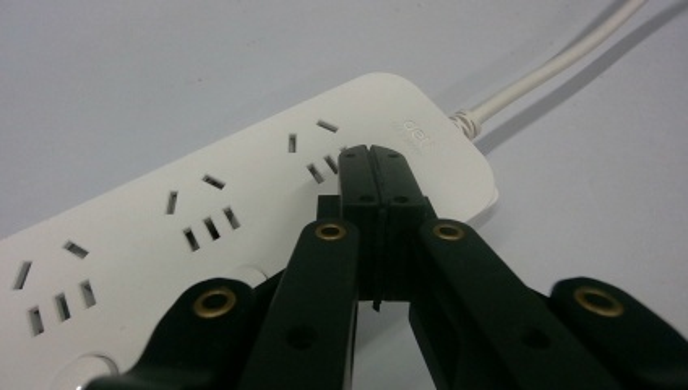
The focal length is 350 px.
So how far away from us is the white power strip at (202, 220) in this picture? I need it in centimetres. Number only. 10.6
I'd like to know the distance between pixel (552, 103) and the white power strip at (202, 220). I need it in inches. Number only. 6.7
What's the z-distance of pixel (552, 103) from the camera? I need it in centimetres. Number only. 17.5
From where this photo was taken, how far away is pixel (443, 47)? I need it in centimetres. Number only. 19.1
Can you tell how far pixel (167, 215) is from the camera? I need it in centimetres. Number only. 10.6
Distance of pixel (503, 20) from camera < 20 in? yep
